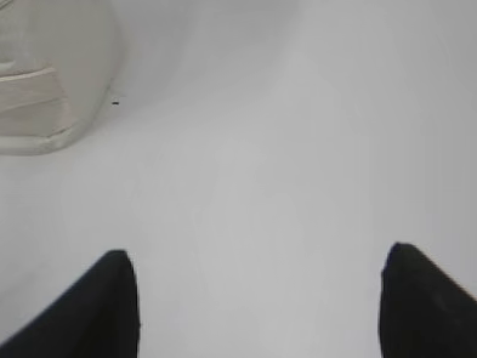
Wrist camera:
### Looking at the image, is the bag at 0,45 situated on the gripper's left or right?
The bag at 0,45? left.

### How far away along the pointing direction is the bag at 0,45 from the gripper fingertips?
Estimated 8.7 inches.

